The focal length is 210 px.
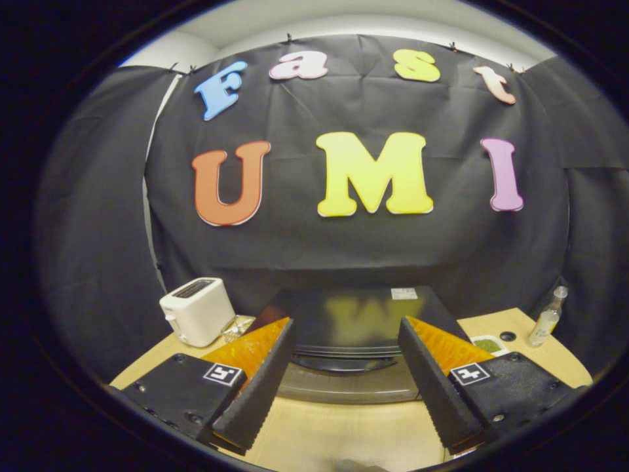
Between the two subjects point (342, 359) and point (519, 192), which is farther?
point (519, 192)

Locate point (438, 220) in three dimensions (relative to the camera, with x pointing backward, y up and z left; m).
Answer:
(-0.552, 0.055, -0.366)

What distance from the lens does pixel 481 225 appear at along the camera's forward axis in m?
0.513

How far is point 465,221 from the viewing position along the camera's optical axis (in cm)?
52.7

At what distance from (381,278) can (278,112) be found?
728 millimetres

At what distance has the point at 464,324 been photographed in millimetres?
445

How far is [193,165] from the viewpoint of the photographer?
2.226ft

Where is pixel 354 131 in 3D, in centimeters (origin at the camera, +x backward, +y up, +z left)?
(-58.8, 38.5, -11.4)

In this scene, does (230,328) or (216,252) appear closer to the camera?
(230,328)

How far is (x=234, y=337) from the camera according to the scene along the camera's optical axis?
502 millimetres

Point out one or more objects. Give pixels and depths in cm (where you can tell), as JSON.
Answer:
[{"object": "clear bottle", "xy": [548, 318]}, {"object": "crinkled clear wrapper", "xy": [238, 326]}, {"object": "wooden table", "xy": [329, 432]}, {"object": "black toaster oven", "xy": [350, 314], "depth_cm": 32.5}, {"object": "white slot toaster", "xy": [196, 311], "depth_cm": 44.4}, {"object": "dark handle", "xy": [343, 364], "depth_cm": 21.0}]

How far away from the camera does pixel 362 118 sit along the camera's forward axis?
575mm

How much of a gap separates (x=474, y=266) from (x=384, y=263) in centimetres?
31.6

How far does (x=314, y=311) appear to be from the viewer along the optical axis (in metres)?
0.353

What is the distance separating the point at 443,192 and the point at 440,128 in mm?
265

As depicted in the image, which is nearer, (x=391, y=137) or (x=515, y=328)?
(x=515, y=328)

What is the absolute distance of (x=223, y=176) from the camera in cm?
66.2

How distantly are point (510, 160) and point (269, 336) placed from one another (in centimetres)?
86.7
